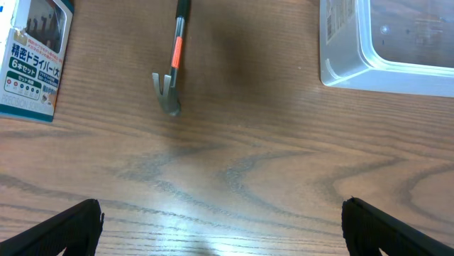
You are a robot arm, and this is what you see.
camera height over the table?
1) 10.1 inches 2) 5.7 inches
1) 10.1 inches
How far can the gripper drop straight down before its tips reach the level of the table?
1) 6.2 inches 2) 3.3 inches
1) 6.2 inches
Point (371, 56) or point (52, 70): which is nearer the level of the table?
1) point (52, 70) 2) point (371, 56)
1) point (52, 70)
